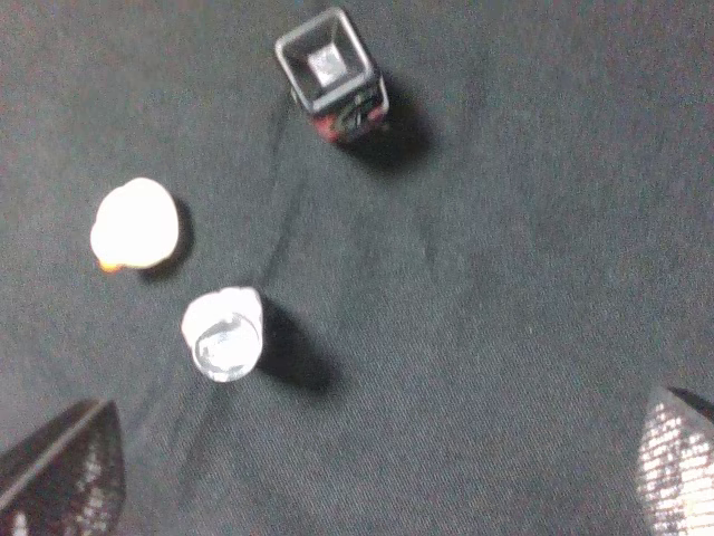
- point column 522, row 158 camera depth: 384 millimetres
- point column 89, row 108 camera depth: 402 millimetres
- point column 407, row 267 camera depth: 391 millimetres
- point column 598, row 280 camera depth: 382 millimetres
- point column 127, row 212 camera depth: 387 millimetres
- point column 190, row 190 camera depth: 400 millimetres
